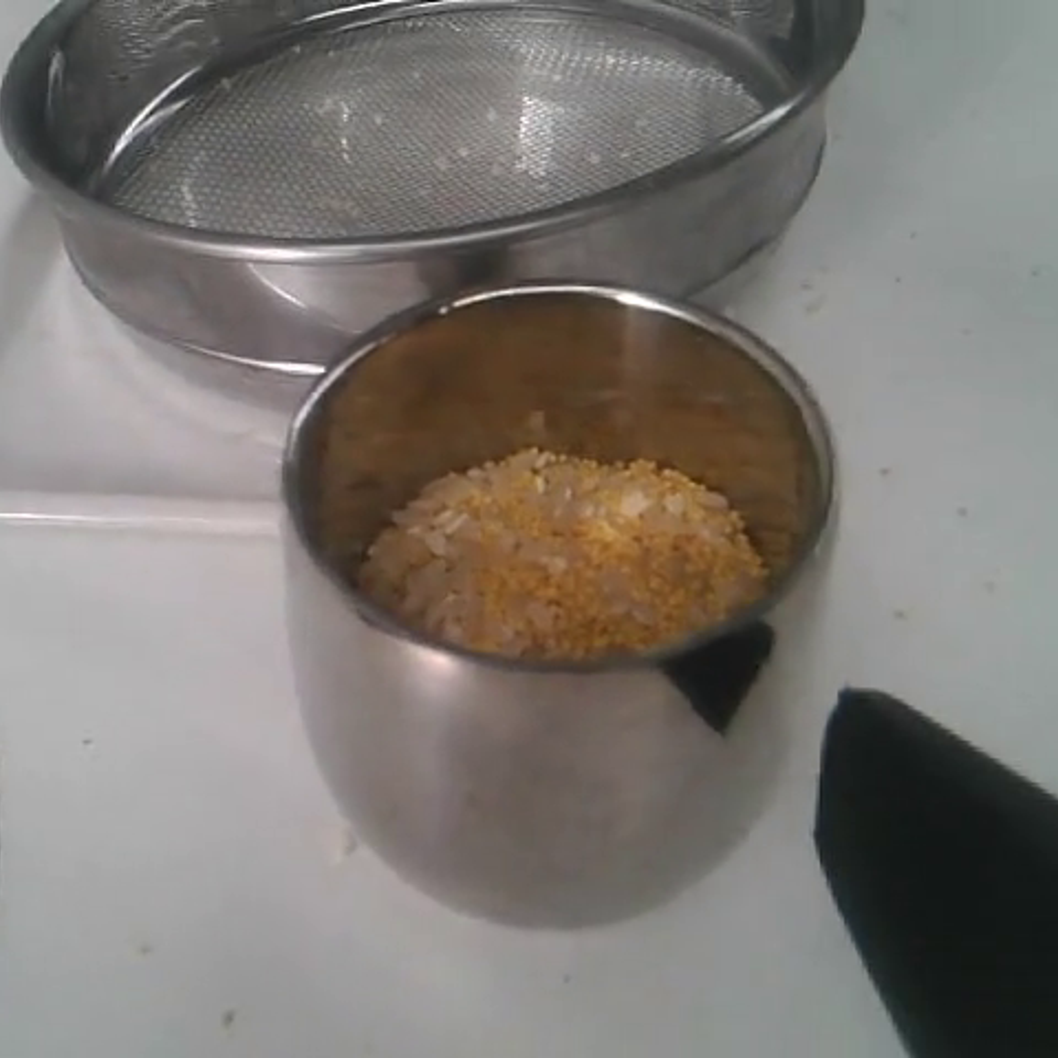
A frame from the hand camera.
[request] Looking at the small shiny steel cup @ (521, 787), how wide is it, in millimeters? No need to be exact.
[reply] 58 mm
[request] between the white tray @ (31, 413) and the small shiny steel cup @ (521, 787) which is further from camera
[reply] the white tray
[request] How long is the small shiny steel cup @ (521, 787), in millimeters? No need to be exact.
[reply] 87 mm
